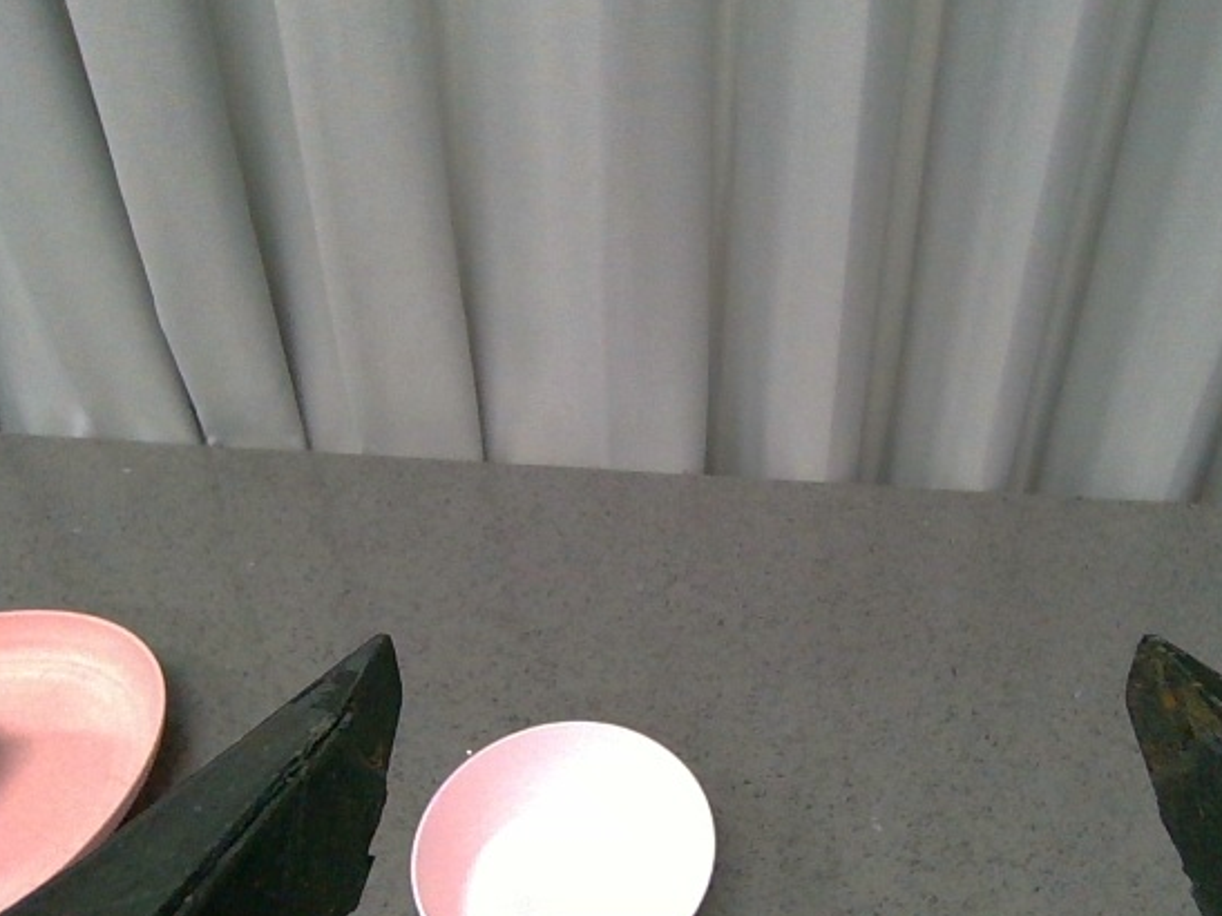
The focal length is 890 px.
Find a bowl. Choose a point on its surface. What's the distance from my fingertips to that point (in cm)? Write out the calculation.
Where the fingertips would meet: pixel (743, 657), depth ≈ 10.0 cm
Bowl: pixel (566, 847), depth ≈ 40.9 cm
Ahead = object depth − fingertip depth = 40.9 − 10.0 = 30.9 cm
Right of the fingertips ≈ -5.7 cm
Down from the fingertips ≈ 15.8 cm
Total distance = √(ahead² + right² + down²) = √(30.9² + (-5.7)² + 15.8²) = 35.2 cm
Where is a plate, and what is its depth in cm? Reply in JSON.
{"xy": [59, 687], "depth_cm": 48.1}
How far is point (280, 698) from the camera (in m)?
0.49
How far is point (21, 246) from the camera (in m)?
0.62
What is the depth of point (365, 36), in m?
0.53
